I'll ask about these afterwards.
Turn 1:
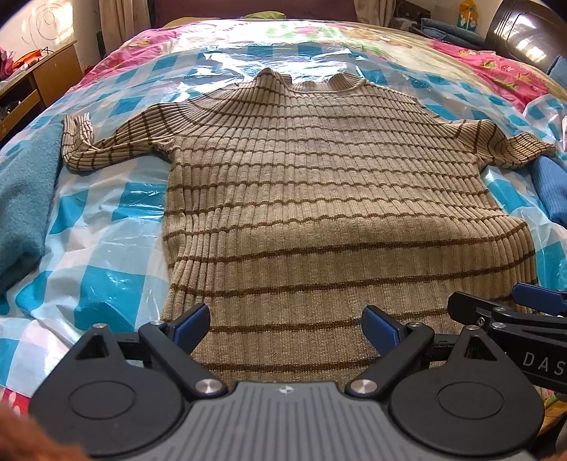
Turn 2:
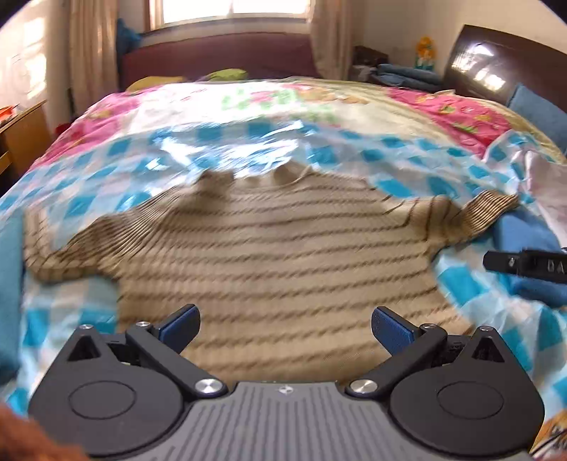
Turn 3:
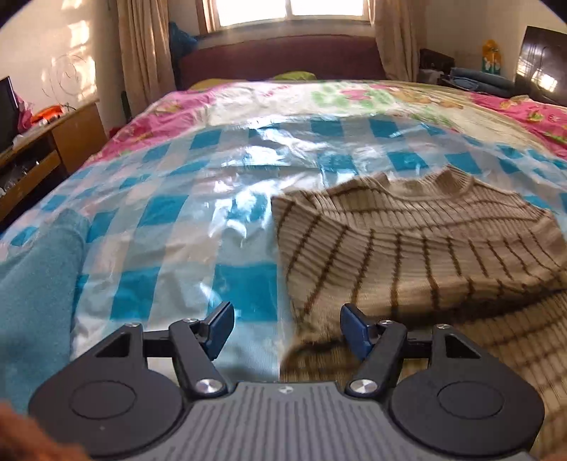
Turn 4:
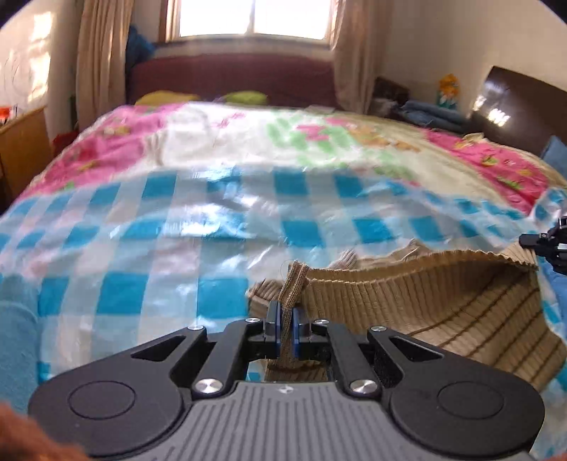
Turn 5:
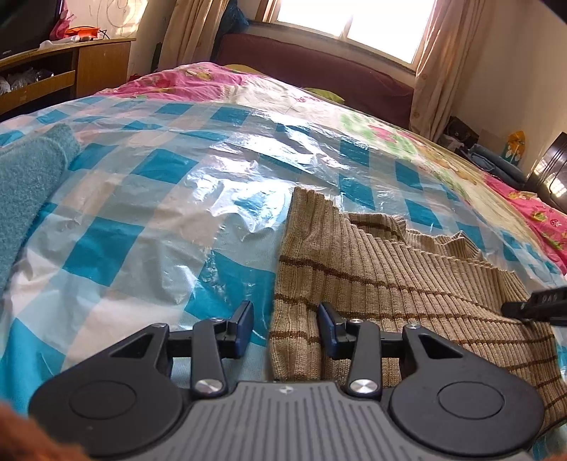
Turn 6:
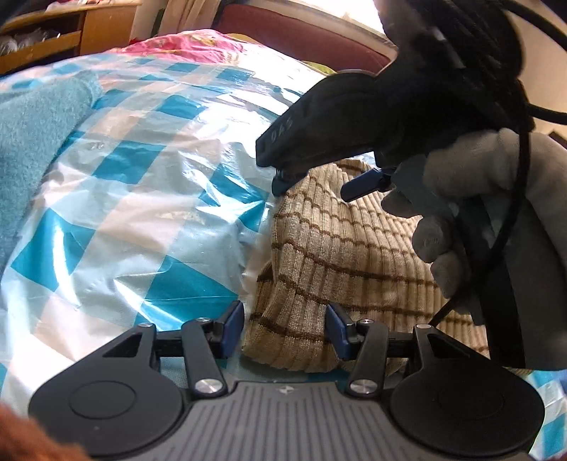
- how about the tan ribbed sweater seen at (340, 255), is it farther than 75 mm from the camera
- Yep.
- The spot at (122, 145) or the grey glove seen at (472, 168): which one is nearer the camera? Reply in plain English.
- Of the spot at (122, 145) and the grey glove seen at (472, 168), the lower depth value goes to the grey glove seen at (472, 168).
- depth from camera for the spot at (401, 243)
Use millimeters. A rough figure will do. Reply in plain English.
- From where the picture was taken, the spot at (401, 243) is about 208 mm away.
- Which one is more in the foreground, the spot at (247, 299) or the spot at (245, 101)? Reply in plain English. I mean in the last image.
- Between the spot at (247, 299) and the spot at (245, 101), the one more in the foreground is the spot at (247, 299).
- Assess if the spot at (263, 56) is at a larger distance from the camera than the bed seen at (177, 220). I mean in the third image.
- Yep.
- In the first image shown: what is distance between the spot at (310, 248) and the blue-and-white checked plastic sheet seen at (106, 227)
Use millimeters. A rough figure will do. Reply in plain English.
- The straight-line distance between the spot at (310, 248) and the blue-and-white checked plastic sheet seen at (106, 227) is 192 mm.
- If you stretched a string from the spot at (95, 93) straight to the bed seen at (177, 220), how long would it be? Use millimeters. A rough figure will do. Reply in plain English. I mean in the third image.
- In the real scene, the spot at (95, 93) and the bed seen at (177, 220) are separated by 2127 mm, point to point.
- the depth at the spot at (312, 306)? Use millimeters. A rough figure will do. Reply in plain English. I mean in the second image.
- The distance from the camera to the spot at (312, 306) is 259 mm.
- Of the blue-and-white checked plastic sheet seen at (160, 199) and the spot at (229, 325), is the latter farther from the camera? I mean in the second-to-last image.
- Nope.
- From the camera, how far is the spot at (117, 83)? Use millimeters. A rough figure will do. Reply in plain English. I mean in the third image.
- The spot at (117, 83) sits 1610 mm from the camera.
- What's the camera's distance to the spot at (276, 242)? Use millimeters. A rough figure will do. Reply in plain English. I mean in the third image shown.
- The spot at (276, 242) lies at roughly 248 mm from the camera.
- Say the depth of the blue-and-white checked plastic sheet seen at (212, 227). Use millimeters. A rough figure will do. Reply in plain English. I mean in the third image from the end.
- The depth of the blue-and-white checked plastic sheet seen at (212, 227) is 343 mm.
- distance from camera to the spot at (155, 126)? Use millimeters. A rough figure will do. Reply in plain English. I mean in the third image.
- The range from the camera to the spot at (155, 126) is 668 mm.
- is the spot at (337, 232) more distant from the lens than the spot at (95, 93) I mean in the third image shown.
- Nope.
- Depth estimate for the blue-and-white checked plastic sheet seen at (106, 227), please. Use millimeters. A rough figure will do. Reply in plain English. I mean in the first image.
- The distance from the camera to the blue-and-white checked plastic sheet seen at (106, 227) is 212 mm.
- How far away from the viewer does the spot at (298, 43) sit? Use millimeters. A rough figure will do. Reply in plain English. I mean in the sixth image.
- The estimated depth of the spot at (298, 43) from the camera is 1604 mm.
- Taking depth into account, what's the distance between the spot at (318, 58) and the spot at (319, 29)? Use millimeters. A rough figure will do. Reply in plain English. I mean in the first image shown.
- Between the spot at (318, 58) and the spot at (319, 29), the distance is 449 mm.
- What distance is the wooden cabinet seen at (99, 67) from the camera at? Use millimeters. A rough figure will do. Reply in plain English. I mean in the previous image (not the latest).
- Seen from the camera, the wooden cabinet seen at (99, 67) lies at a depth of 766 mm.
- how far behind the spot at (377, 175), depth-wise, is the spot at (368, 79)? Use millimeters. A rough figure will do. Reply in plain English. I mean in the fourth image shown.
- Relative to the spot at (377, 175), the spot at (368, 79) is further back by 1169 mm.
